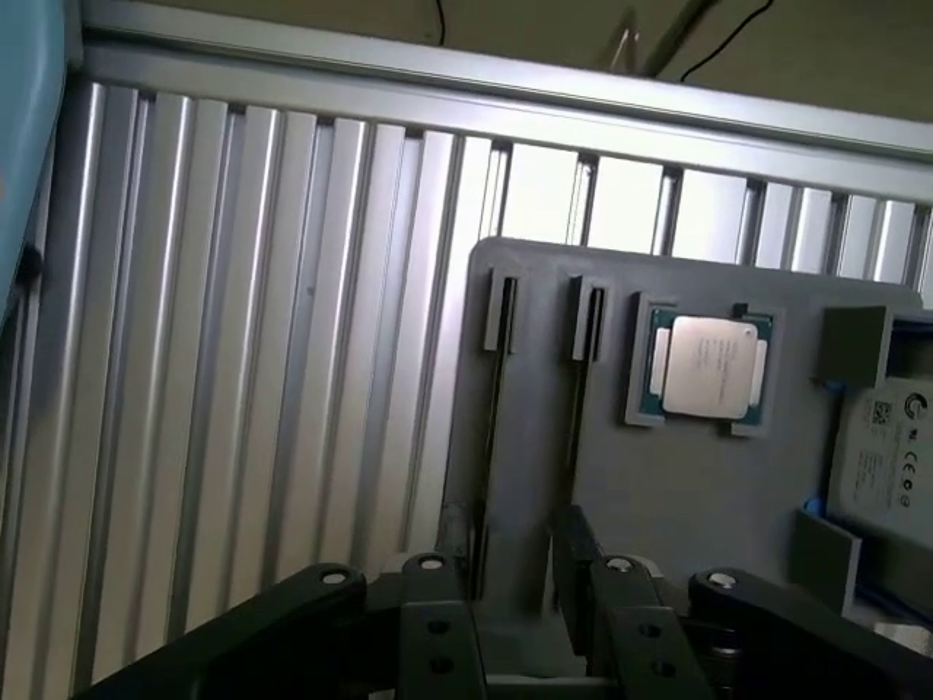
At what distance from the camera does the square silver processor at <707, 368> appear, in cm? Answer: 24.4 centimetres
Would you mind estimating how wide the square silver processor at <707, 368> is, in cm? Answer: 4.7 centimetres
